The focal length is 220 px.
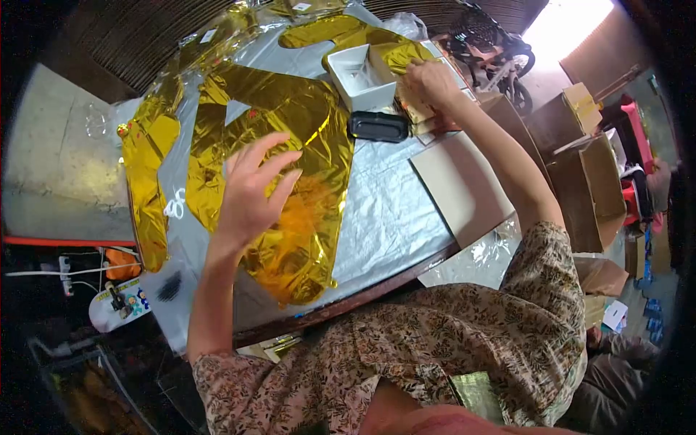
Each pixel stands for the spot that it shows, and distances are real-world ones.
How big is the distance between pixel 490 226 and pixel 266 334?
46.3 centimetres

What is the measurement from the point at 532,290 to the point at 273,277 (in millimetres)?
423

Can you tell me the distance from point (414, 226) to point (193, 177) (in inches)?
19.35

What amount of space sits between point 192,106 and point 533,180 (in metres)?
0.756

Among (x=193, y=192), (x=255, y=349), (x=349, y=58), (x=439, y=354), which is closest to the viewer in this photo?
(x=439, y=354)

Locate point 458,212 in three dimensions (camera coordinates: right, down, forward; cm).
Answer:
(20.9, -0.8, 36.9)

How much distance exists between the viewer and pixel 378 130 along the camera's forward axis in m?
0.406

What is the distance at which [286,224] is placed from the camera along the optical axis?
1.354 feet

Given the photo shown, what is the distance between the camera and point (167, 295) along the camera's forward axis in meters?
0.403

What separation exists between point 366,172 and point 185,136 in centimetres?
47.8

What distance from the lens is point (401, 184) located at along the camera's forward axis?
399 mm

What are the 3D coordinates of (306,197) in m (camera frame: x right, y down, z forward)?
(-0.068, -0.035, 0.411)

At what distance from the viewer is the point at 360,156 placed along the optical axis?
0.410 metres

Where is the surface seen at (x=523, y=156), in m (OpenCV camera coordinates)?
(0.272, -0.091, 0.247)

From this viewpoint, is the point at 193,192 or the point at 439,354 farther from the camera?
the point at 193,192

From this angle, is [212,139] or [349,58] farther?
[212,139]

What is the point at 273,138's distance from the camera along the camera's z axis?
0.277 meters

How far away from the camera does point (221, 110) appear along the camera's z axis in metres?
0.448

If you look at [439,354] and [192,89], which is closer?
[439,354]

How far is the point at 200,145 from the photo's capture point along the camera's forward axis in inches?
17.33

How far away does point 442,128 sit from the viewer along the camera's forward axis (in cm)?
38.3

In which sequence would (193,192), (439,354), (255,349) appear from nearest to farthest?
(439,354) → (193,192) → (255,349)

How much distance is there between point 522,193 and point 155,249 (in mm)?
795
